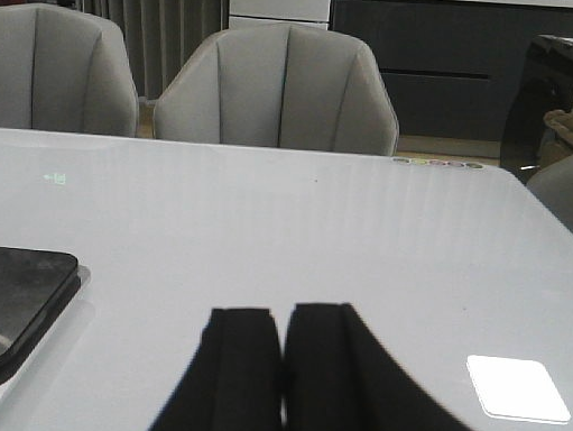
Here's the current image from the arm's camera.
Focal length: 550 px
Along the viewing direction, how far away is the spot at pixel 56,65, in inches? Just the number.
44.7
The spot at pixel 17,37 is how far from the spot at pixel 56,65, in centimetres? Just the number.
10.3
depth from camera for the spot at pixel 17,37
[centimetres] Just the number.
113.7
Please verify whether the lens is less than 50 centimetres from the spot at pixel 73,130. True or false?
false
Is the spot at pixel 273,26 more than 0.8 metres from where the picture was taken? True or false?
true
